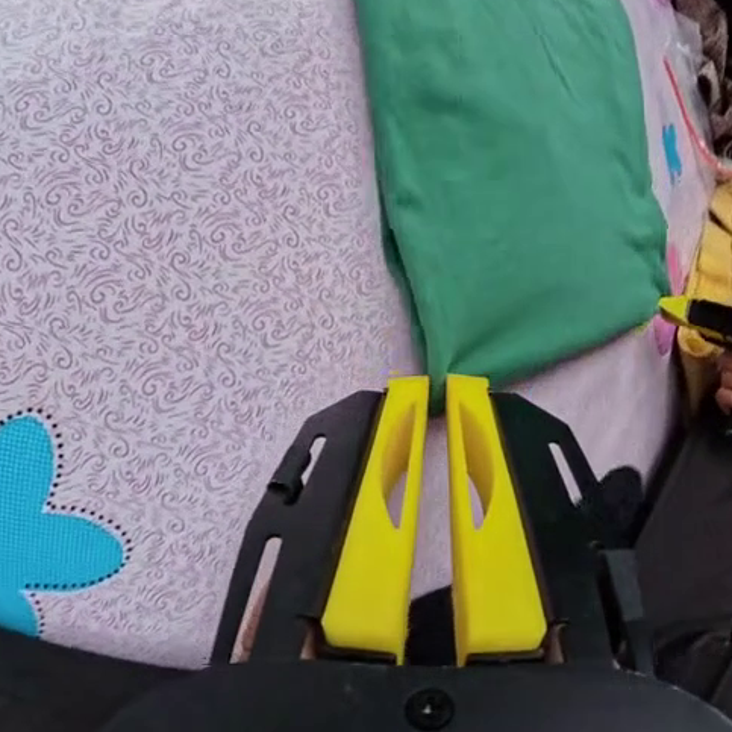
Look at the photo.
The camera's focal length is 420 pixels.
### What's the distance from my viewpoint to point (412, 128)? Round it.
0.21 m

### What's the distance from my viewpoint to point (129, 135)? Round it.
0.14 m

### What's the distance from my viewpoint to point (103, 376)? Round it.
0.15 m

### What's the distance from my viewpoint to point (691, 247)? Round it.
0.51 m

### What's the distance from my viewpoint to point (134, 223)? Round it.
0.15 m

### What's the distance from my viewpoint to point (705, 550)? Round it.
0.35 m

